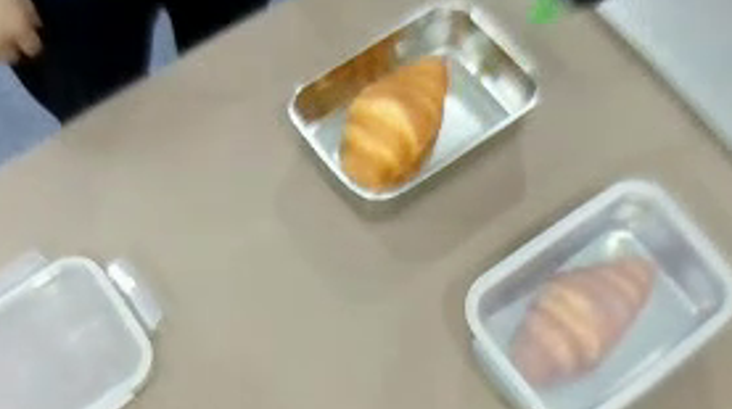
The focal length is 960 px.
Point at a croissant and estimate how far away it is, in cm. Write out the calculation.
Pixel: (395, 122)
Endpoints: (346, 111), (436, 131)
Span in pixels = √((436 - 346)² + (131 - 111)²) = 92 px
Physical span ≈ 7.4 cm
Depth = focal length × physical span / span in pixels = 960 × 7.4 / 92 = 77.2 cm
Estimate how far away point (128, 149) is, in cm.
79.4
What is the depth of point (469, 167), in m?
0.78
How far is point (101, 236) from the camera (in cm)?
76.7
